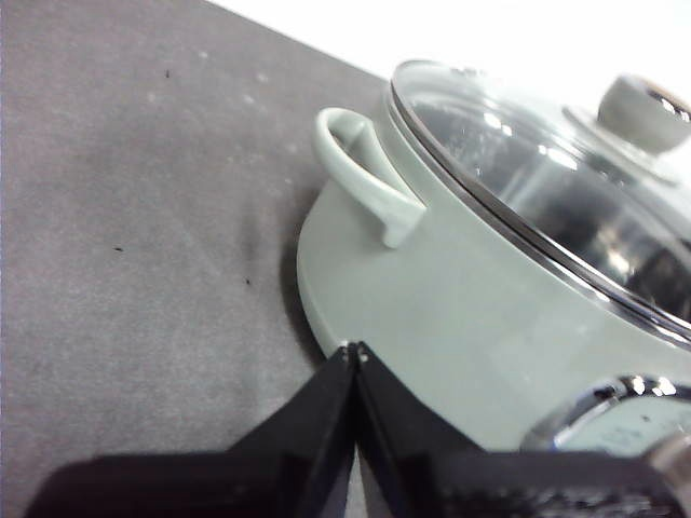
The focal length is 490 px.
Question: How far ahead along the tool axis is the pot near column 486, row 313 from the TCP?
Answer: That'd be 0.058 m.

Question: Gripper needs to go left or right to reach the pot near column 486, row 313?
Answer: I'd say right.

